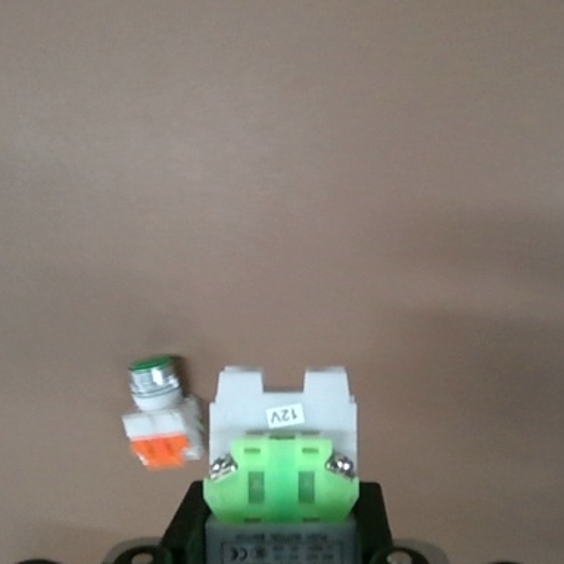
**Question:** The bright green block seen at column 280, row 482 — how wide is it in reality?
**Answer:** Best guess: 2.1 centimetres.

